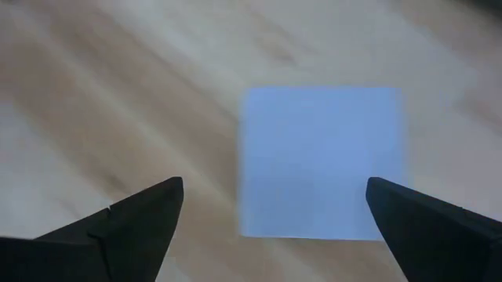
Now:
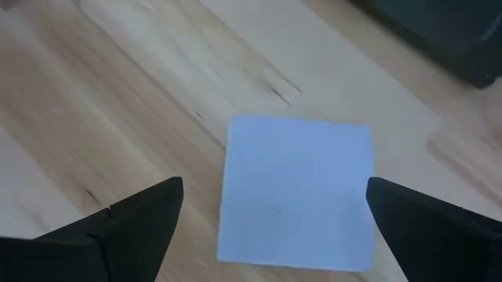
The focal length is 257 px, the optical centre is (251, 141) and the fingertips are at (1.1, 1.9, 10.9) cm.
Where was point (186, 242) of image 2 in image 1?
[209, 220]
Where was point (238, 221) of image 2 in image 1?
[258, 197]
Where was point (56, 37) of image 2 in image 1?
[60, 27]
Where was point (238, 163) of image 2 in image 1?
[253, 137]
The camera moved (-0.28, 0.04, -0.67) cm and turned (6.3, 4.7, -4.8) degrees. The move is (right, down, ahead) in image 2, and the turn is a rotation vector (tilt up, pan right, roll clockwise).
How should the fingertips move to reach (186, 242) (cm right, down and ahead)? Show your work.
Same point in image 1: (209, 220)
Lens distortion: small
Without the rotation = (209, 220) rotated by (-6.3, -4.7, 4.8) degrees = (177, 249)
Disparity in x = 177 − 186 = -9 px, too small to triangulate
Estimated depth ≈ 13.3 cm
Right of the camera = (x − centre x) × depth / focal length = (186 − 251) × 13.3 / 257 = -3.4 cm
Down from the camera = (y − centre y) × depth / focal length = (242 − 141) × 13.3 / 257 = 5.2 cm
From the fingertips = (right, down, depth) − fingertips = (-3.4, 5.2, 13.3) − (1.1, 1.9, 10.9) = (-4.5, 3.3, 2.4) cm
Between the fingers? no
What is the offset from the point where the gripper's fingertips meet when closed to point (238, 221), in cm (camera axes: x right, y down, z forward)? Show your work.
Same point in image 1: (258, 197)
Lens distortion: small
Without the rotation = (258, 197) rotated by (-6.3, -4.7, 4.8) degrees = (231, 227)
Disparity in x = 231 − 238 = -7 px, too small to triangulate
Estimated depth ≈ 13.0 cm
Right of the camera = (x − centre x) × depth / focal length = (238 − 251) × 13.0 / 257 = -0.7 cm
Down from the camera = (y − centre y) × depth / focal length = (221 − 141) × 13.0 / 257 = 4.0 cm
From the fingertips = (right, down, depth) − fingertips = (-0.7, 4.0, 13.0) − (1.1, 1.9, 10.9) = (-1.8, 2.1, 2.1) cm
Between the fingers? no
